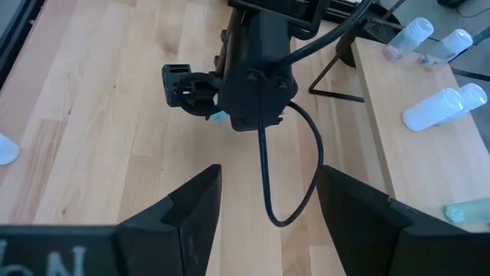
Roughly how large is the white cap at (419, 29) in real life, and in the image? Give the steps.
True size: about 3.1 cm
Edge pixels: (411, 22), (427, 37)
Size in the image = sqrt((427 - 411)^2 + (37 - 22)^2) = 22 px
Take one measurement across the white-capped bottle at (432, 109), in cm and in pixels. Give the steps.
True size: about 3.5 cm
Edge pixels: (426, 98), (439, 122)
Size in the image = sqrt((439 - 426)^2 + (122 - 98)^2) = 27 px
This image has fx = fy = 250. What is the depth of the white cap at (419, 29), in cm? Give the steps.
Depth = focal length * true size / size in the image = 250 * 3.1 / 22 = 35.2 cm
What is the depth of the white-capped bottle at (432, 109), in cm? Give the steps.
Depth = focal length * true size / size in the image = 250 * 3.5 / 27 = 32.4 cm
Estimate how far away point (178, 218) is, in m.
0.063
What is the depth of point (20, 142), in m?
0.336
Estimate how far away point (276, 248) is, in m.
0.373
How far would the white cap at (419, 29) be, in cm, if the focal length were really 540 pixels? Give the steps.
Depth = focal length * true size / size in the image = 540 * 3.1 / 22 = 76.1 cm
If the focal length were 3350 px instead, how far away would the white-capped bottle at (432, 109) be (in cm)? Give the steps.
Depth = focal length * true size / size in the image = 3350 * 3.5 / 27 = 434.3 cm
